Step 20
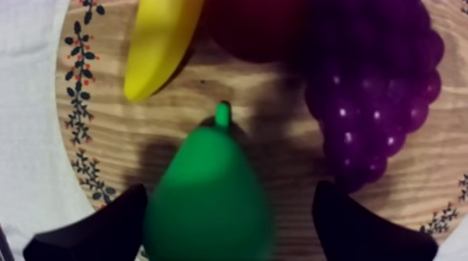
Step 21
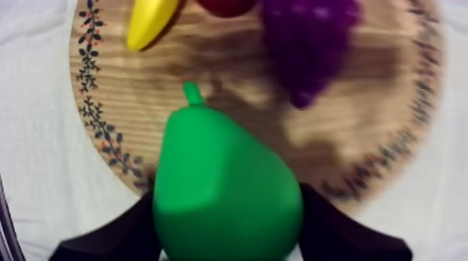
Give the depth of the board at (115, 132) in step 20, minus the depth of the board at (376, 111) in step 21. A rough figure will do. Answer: -0.03 meters.
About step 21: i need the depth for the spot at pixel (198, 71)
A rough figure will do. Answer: Approximately 0.18 meters.
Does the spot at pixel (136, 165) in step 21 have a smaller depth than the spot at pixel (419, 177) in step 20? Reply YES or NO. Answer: NO.
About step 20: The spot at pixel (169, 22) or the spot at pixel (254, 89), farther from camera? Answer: The spot at pixel (254, 89).
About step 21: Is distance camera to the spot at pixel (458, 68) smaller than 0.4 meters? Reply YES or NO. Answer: YES.
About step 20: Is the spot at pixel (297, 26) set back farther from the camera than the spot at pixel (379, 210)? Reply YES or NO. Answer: NO.
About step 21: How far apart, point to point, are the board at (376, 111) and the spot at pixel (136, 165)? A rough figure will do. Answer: Approximately 0.18 meters.
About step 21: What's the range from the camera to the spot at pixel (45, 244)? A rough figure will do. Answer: Approximately 0.21 meters.
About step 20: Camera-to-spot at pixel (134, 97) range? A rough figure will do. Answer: Approximately 0.13 meters.
